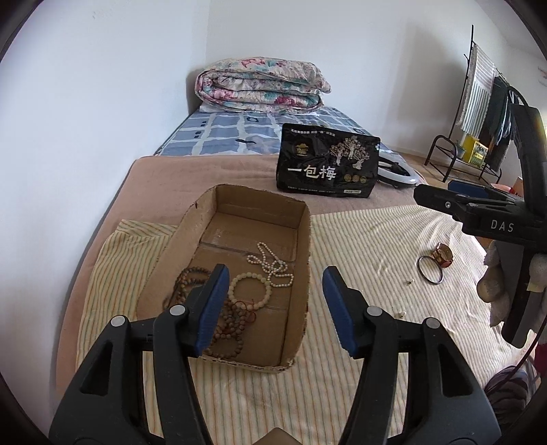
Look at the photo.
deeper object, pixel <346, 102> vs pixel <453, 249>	Pixel <346, 102>.
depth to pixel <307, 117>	109.3 centimetres.
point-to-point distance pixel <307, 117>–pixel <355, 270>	101.1 centimetres.
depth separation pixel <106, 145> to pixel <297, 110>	75.8 centimetres.
